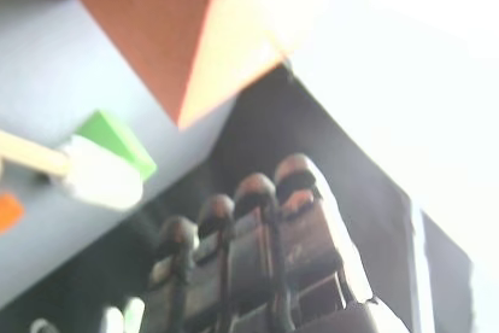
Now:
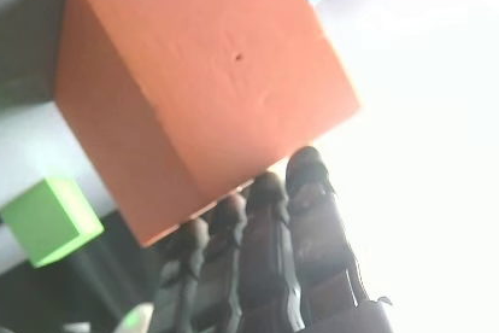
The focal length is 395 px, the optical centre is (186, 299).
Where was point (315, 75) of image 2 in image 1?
out of view
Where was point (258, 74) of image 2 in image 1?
out of view
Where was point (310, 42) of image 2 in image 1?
out of view
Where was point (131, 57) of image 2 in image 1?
out of view
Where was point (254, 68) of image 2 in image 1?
out of view
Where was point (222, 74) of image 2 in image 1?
out of view
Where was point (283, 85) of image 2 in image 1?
out of view
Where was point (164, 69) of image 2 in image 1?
out of view
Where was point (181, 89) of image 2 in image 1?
out of view
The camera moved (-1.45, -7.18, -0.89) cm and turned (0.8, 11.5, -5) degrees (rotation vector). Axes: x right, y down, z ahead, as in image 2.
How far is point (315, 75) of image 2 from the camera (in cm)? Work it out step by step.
Same point in image 1: out of view, so can't triangulate
Depth: about 18.4 cm
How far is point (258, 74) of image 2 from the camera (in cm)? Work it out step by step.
Same point in image 1: out of view, so can't triangulate
Depth: about 17.1 cm
